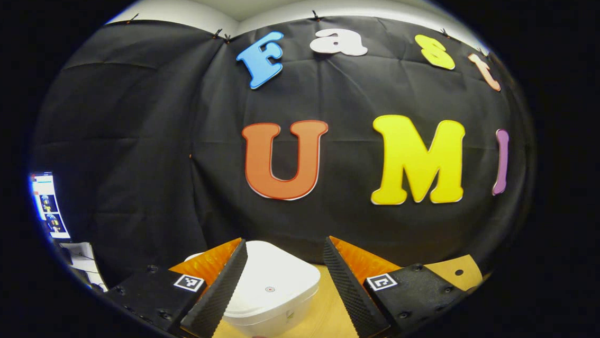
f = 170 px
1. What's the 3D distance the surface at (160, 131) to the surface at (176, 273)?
74.1 cm
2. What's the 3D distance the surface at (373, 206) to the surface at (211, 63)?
105.8 cm
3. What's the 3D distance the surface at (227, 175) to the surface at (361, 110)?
54.1 cm
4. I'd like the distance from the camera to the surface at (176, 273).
6.0 cm
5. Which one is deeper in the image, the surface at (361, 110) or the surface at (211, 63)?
the surface at (211, 63)
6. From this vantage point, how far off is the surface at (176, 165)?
59.5 cm
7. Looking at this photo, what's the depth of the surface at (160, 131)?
52.1 cm
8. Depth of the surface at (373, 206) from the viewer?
47.1 cm
